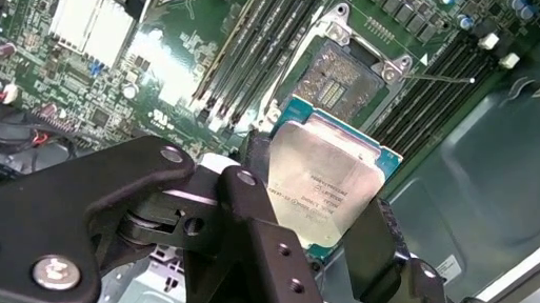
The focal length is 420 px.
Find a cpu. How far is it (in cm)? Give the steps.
Position in the image: (326, 193)
Edges: (268, 151), (364, 209)
Size in pixels = sqrt((364 - 268)^2 + (209 - 151)^2) = 112 px
Physical size: about 4.2 cm
Depth = focal length * physical size / size in pixels = 420 * 4.2 / 112 = 15.8 cm
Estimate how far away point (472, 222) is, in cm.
24.7
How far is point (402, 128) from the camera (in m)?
0.31
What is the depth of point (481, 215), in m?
0.24
